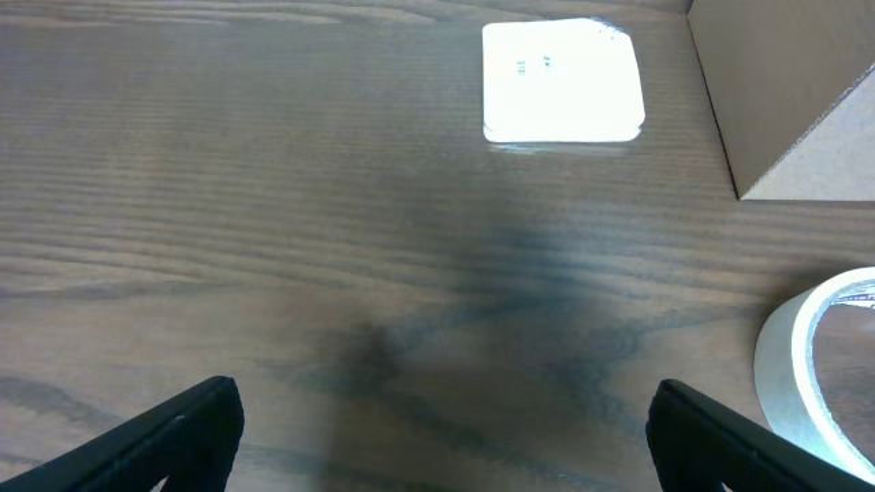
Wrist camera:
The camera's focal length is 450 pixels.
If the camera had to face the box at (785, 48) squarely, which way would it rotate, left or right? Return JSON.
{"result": "right"}

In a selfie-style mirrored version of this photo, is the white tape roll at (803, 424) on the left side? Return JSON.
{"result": "yes"}

